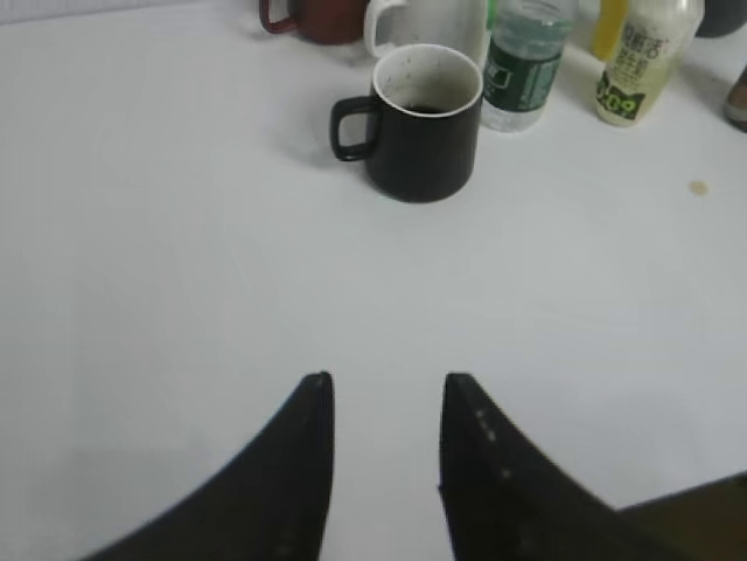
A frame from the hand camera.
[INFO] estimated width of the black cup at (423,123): 108 millimeters.
